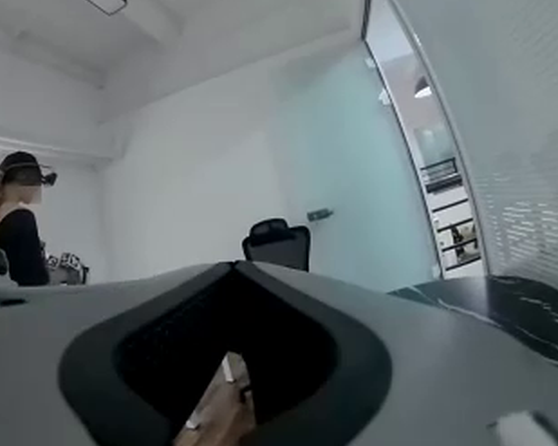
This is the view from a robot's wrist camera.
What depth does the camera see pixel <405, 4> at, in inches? 40.5 in
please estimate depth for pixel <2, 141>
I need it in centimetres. 139.3 cm
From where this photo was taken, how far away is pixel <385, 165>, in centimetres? 213.3 cm
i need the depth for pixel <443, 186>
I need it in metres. 2.292 m
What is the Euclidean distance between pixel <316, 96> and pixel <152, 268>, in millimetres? 2282 mm
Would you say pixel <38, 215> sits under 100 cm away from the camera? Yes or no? no
